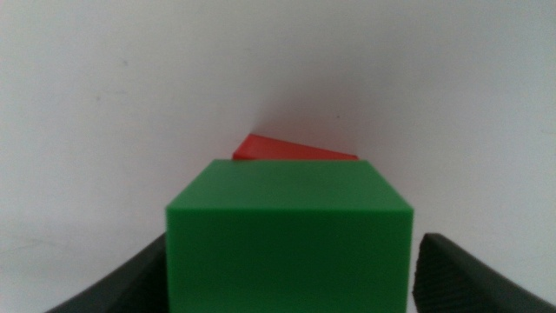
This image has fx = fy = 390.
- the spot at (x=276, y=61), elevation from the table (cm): 0.0
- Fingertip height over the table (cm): 5.7
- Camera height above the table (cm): 16.9
